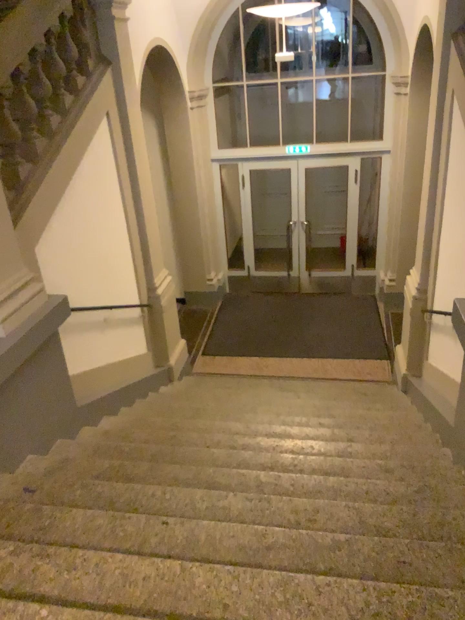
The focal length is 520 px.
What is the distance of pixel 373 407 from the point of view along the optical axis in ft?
15.5

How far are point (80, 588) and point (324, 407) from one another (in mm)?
3185

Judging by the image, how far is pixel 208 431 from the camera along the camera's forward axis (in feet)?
12.9

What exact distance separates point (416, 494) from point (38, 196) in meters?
3.05

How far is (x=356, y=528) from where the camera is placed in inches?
91.0

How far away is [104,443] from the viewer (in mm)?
3592

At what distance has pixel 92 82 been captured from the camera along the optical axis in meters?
4.51

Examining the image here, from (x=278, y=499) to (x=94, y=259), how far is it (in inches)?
105

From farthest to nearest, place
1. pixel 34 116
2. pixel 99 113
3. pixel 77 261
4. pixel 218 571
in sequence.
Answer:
1. pixel 99 113
2. pixel 77 261
3. pixel 34 116
4. pixel 218 571

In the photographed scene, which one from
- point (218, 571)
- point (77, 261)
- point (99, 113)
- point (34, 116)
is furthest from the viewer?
point (99, 113)

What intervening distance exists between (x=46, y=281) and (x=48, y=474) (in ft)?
4.52

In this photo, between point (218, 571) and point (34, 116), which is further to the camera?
point (34, 116)

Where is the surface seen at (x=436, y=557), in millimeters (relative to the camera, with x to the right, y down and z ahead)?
(811, 1006, 2053)

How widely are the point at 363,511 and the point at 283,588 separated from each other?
798mm

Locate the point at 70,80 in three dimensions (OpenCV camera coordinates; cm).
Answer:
(-132, -183, 423)

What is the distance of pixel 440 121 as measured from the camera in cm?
444

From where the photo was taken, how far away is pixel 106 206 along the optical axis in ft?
15.3

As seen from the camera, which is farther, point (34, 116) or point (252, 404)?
point (252, 404)

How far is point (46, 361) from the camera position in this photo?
3385 mm

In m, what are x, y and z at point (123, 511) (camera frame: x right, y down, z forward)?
(-0.52, 0.99, 2.48)

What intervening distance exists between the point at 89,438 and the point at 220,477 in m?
1.21

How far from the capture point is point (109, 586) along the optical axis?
185 cm
